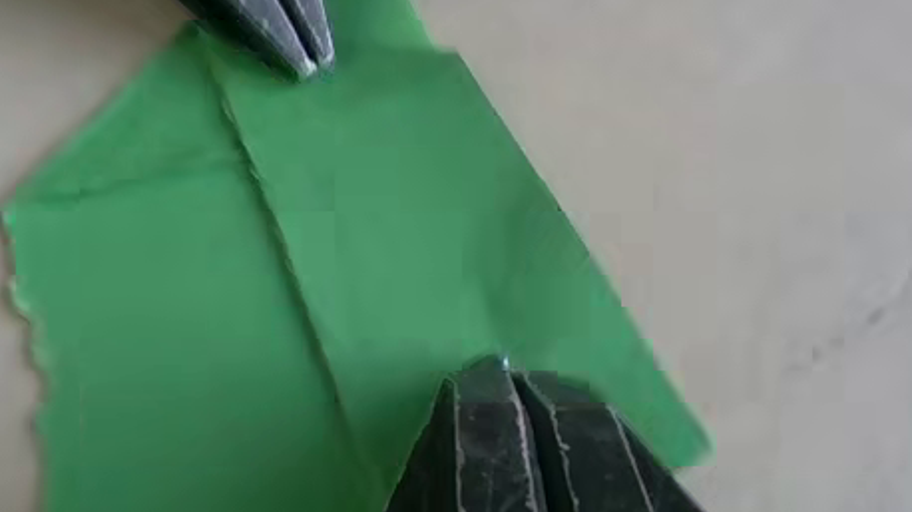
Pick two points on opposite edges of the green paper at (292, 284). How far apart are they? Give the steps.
Actual size ≈ 8.1 cm
Opposite edges: (42, 441), (515, 145)
Apparent size = √((515 - 42)² + (441 - 145)²) = 558 px
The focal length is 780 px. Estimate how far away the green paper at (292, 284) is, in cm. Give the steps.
Distance = focal length × actual size / apparent size = 780 × 8.1 / 558 = 11.3 cm
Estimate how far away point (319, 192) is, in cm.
12.0
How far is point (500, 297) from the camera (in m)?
0.113
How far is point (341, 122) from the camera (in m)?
0.127
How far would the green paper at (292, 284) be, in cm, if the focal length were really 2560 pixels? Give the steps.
Distance = focal length × actual size / apparent size = 2560 × 8.1 / 558 = 37.2 cm
